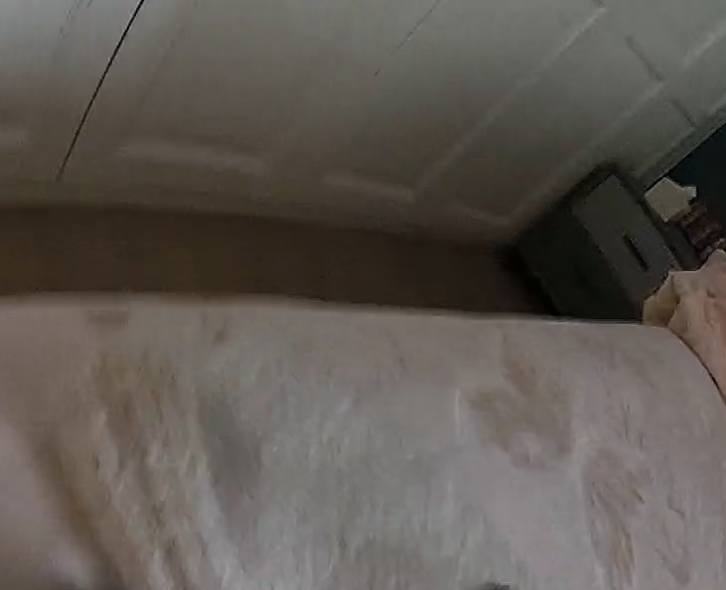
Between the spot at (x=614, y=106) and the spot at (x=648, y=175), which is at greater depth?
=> the spot at (x=648, y=175)
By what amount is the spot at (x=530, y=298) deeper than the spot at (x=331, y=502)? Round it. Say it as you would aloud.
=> sixty inches
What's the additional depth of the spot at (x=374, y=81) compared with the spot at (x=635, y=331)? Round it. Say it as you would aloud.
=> eighteen inches
